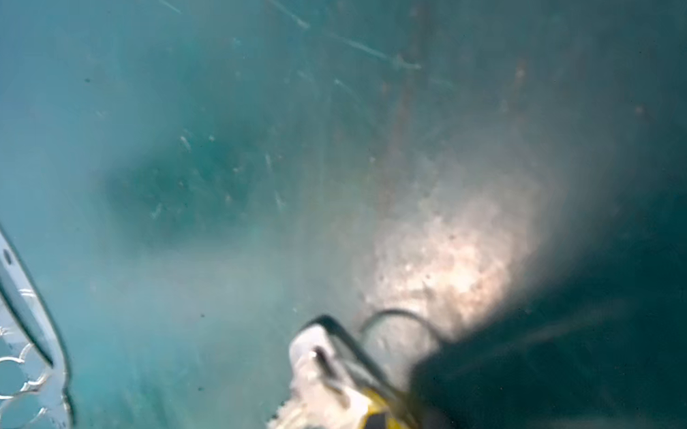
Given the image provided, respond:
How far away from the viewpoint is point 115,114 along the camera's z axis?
0.14 meters

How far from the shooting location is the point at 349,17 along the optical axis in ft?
0.26

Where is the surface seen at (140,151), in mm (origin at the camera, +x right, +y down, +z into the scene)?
(-58, -18, 142)

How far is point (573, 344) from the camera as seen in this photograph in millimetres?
73

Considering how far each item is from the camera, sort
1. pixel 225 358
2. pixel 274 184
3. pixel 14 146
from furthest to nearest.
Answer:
pixel 14 146, pixel 225 358, pixel 274 184

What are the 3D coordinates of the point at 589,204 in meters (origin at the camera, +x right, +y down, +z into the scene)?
(0.037, -0.002, 0.064)

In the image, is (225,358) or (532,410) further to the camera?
(225,358)

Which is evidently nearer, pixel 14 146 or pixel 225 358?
pixel 225 358

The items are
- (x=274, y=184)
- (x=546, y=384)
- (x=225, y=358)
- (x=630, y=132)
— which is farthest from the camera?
(x=225, y=358)

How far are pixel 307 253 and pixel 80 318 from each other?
15.5 cm

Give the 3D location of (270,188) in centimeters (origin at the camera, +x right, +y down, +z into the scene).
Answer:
(-1.6, -0.6, 10.9)

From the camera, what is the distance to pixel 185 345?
0.537 ft

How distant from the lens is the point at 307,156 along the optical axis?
3.87 inches

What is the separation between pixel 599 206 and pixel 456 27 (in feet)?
0.11

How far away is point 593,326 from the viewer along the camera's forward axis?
0.229ft

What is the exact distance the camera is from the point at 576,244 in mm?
67

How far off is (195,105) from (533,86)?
0.276 ft

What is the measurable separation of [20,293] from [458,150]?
0.27 metres

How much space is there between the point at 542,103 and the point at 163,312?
0.14 metres

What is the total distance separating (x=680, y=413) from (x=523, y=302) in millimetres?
26

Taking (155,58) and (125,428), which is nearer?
(155,58)

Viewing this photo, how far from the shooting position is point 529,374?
0.08m

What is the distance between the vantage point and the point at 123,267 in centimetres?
17.4
